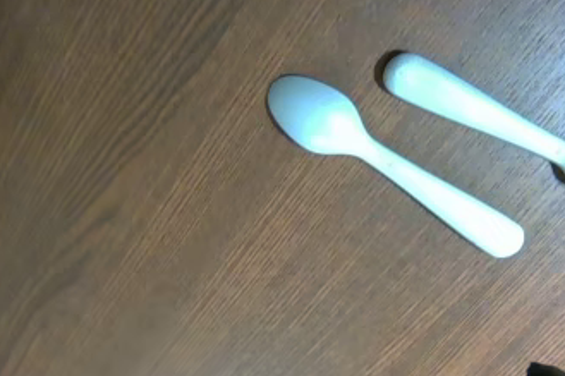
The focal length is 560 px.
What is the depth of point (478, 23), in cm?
27.0
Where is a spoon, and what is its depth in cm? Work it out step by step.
Location: (315, 112)
Endpoints: (270, 89), (522, 240)
Size in pixels = sqrt((522 - 270)^2 + (240 - 89)^2) = 294 px
Physical size: about 15.8 cm
Distance from the camera = focal length * physical size / size in pixels = 560 * 15.8 / 294 = 30.1 cm
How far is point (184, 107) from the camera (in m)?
0.298
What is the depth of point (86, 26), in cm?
29.0
